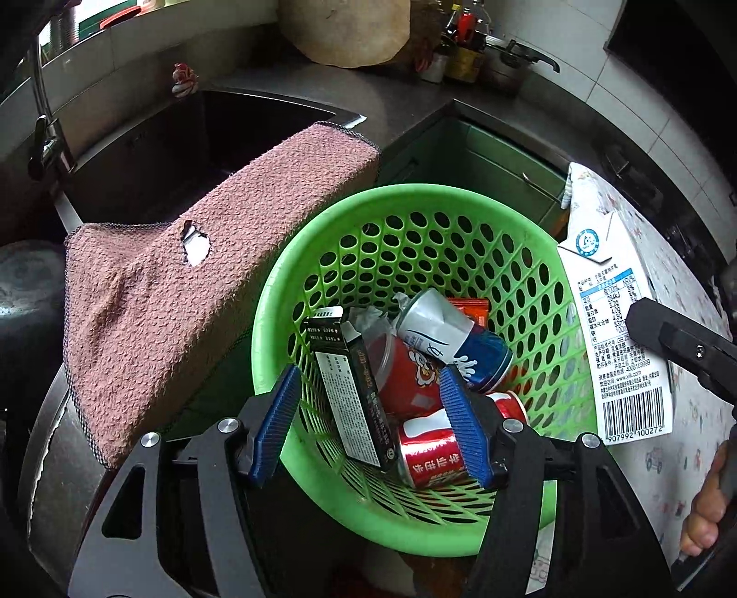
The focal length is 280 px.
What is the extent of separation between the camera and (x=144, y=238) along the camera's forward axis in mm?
237

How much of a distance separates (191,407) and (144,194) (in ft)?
1.476

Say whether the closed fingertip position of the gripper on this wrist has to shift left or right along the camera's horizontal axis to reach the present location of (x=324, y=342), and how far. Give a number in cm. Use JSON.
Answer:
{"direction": "left", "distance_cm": 3.1}

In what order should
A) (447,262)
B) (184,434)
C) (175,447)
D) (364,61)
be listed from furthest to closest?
(364,61), (447,262), (184,434), (175,447)

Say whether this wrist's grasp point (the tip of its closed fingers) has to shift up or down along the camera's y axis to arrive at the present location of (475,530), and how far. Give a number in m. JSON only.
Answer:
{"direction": "down", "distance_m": 0.087}

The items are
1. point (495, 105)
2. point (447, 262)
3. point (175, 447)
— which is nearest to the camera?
point (175, 447)

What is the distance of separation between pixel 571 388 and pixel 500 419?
186 mm

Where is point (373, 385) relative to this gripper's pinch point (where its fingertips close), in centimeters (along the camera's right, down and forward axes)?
(0.2, 2.6, 5.9)

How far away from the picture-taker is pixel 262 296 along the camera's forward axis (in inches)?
5.97

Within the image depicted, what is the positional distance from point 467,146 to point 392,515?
26.76 inches

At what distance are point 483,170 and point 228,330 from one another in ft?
2.093

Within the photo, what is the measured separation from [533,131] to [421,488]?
2.319 ft

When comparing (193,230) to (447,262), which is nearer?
(193,230)

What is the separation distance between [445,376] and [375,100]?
1.517 ft

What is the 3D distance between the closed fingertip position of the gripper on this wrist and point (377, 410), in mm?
75

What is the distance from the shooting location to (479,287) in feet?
0.978

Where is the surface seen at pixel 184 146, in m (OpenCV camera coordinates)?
(-0.370, -0.299, 0.412)

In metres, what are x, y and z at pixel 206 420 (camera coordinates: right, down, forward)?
(-0.151, 0.113, 0.212)

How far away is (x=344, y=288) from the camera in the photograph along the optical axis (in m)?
0.258

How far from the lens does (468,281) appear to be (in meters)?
0.299

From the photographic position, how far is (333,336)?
0.183m

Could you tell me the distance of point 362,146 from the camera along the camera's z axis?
0.291m

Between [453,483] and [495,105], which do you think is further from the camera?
[495,105]

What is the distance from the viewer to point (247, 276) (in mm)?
187

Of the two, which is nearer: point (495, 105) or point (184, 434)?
point (184, 434)

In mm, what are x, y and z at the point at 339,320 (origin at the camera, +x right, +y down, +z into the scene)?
(-20, 15, 179)

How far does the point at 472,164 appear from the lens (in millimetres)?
594
